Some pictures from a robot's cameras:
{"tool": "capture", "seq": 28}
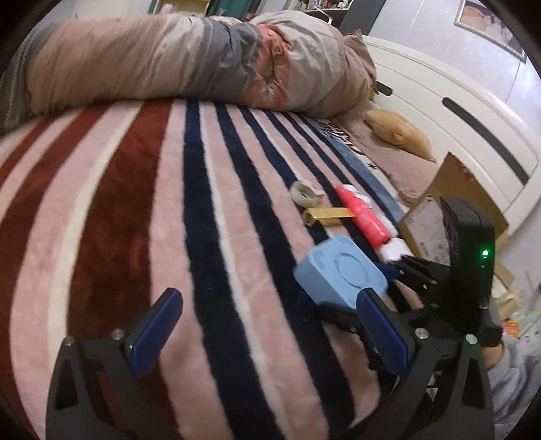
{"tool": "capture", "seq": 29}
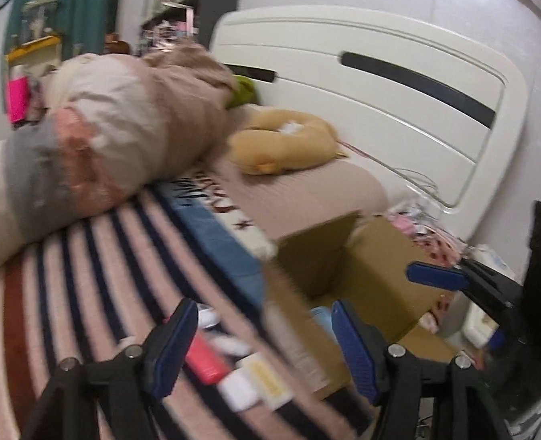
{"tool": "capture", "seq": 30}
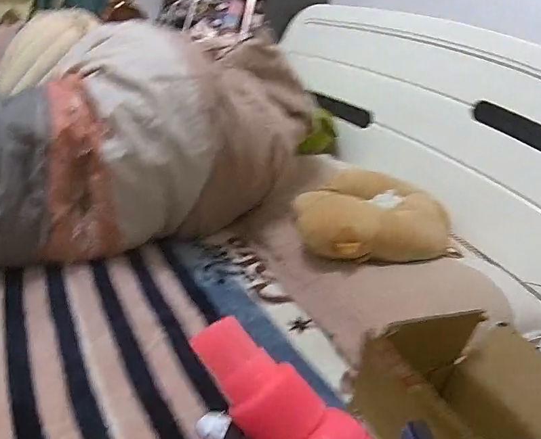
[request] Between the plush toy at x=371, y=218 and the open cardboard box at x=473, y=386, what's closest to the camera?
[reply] That's the open cardboard box.
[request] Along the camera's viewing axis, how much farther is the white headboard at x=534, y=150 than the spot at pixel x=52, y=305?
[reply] It's 24.1 centimeters farther away.
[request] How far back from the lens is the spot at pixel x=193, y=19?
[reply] Roughly 201.8 centimeters.
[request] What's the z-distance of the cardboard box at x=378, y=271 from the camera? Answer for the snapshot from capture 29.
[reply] I'd estimate 31.1 centimeters.
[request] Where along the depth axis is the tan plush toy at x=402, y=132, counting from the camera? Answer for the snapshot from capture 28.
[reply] Depth: 47.0 centimeters.
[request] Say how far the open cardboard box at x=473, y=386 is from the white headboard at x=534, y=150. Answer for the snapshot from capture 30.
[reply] It comes to 60.5 centimeters.
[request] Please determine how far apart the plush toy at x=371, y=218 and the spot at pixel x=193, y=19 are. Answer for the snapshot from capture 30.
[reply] My estimate is 184.7 centimeters.
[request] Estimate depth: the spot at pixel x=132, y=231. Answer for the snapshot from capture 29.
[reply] I'd estimate 47.4 centimeters.
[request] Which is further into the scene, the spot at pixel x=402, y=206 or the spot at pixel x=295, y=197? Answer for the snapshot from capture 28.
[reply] Looks like the spot at pixel x=402, y=206.
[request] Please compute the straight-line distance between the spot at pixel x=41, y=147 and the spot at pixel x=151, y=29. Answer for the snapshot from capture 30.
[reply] Best guess: 27.2 centimeters.
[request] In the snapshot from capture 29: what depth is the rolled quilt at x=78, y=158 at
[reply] Estimated at 39.3 centimeters.
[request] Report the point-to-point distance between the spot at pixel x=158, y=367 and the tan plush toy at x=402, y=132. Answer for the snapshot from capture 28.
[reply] Approximately 70.1 centimeters.
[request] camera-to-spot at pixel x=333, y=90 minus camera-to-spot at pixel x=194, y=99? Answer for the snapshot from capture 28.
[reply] 7.8 centimeters, approximately.
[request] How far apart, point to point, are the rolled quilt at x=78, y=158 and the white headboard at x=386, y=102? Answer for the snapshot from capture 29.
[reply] It comes to 82.2 centimeters.
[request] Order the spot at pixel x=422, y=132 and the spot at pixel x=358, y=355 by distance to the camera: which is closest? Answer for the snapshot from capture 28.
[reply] Going with the spot at pixel x=358, y=355.
